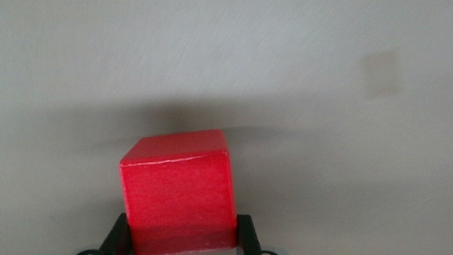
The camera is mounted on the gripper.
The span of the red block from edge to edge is 5.0cm.
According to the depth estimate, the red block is 13.7cm from the camera.
